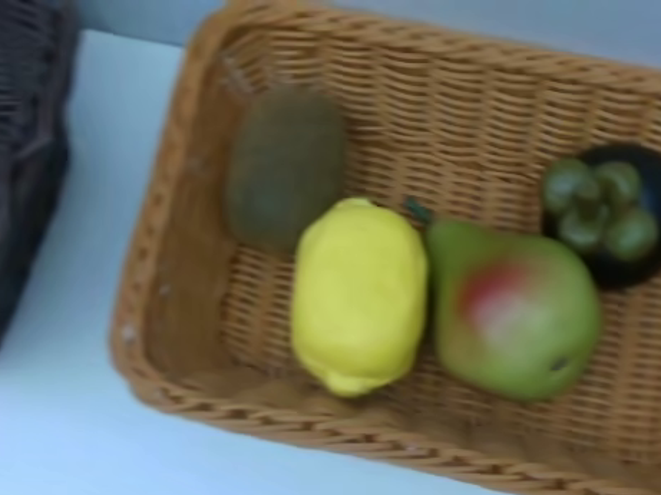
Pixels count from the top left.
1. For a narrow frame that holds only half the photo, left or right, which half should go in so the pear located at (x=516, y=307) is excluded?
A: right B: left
B
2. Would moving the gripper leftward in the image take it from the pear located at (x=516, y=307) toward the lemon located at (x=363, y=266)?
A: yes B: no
A
